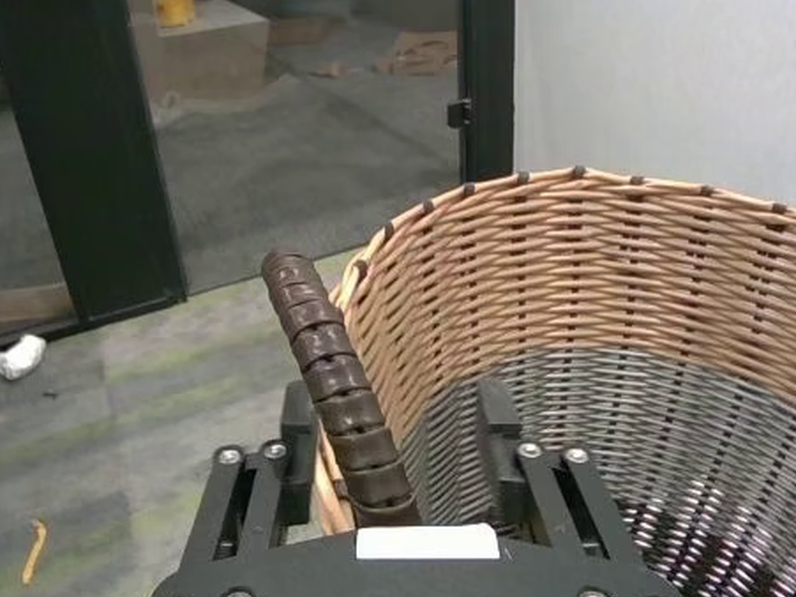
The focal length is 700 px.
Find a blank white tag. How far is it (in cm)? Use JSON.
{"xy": [408, 541], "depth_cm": 11.0}
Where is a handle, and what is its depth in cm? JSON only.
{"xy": [330, 364], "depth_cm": 13.9}
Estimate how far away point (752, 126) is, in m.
1.350
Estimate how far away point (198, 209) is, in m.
1.828
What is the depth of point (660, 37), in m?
1.500
